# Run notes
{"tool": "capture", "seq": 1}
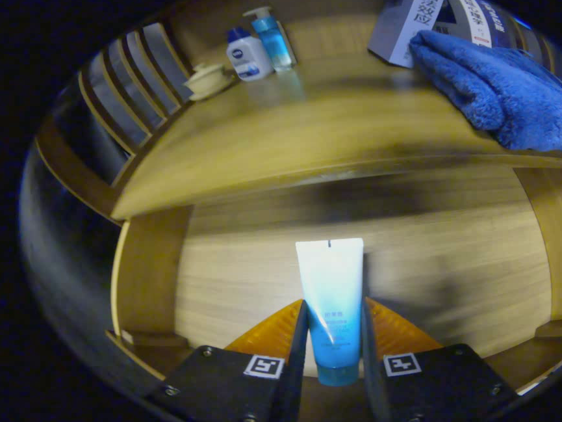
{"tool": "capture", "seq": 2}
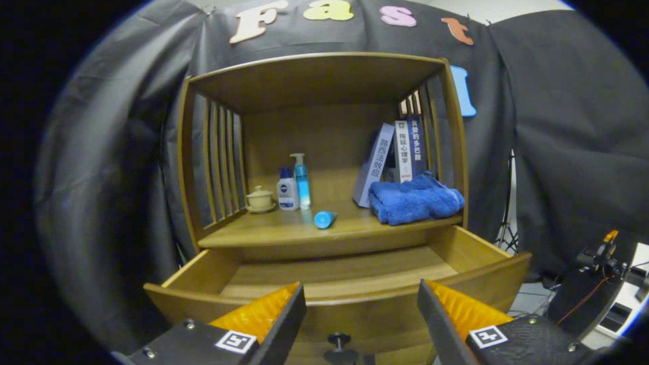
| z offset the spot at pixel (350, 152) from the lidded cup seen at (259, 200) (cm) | 9 |
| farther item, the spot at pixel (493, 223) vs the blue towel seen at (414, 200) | spot at pixel (493, 223) |
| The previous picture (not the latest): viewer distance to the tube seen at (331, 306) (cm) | 11 |
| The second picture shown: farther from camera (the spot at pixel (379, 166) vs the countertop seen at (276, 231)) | spot at pixel (379, 166) |
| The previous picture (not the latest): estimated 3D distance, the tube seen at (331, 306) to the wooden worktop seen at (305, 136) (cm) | 12 |
